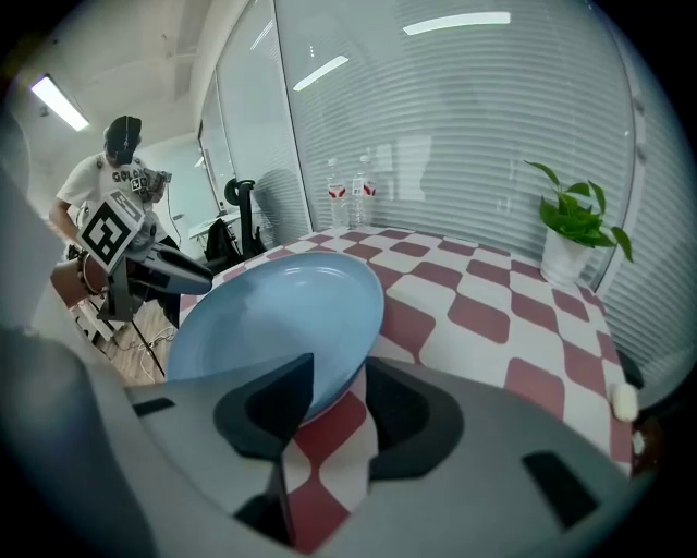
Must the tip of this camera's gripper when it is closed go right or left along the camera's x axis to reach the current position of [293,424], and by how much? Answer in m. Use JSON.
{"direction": "left", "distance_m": 0.020}

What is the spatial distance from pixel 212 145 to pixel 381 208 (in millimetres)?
2380

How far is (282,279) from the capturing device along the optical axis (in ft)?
0.698

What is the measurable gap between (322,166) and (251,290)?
62.0 cm

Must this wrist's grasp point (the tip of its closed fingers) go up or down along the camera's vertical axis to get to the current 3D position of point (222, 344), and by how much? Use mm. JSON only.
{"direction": "down", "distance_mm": 21}

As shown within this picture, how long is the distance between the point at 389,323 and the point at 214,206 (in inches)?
140.96

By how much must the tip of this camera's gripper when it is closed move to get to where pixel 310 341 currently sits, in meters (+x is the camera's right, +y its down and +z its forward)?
(-0.022, 0.006, 0.038)

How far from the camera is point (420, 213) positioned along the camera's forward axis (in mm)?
452

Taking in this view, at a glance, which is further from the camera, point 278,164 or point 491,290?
point 278,164

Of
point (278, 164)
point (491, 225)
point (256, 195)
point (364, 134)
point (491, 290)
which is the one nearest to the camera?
point (491, 290)

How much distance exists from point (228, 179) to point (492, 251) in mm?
2182

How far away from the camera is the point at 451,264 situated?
0.292 m

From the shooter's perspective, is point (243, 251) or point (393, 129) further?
point (243, 251)

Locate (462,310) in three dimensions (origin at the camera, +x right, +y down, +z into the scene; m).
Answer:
(0.163, 0.045, 0.194)

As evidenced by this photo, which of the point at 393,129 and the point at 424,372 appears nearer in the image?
the point at 424,372

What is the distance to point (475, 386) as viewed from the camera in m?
0.050

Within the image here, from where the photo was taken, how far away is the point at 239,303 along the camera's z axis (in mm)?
196

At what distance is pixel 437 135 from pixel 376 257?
36.5 cm

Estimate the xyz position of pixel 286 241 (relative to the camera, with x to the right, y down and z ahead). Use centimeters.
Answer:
(-41.2, -26.6, 116.2)

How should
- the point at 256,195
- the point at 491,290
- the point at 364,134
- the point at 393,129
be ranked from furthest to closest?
1. the point at 256,195
2. the point at 364,134
3. the point at 393,129
4. the point at 491,290

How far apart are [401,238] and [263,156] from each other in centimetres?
99.5

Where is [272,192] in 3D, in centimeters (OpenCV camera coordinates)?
(-45.6, -55.4, 95.3)

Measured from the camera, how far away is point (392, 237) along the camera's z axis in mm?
447

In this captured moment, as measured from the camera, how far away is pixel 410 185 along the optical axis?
431mm

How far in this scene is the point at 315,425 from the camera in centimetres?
10.9

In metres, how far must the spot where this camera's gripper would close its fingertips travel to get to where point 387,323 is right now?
0.111

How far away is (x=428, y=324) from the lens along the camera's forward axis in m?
0.186
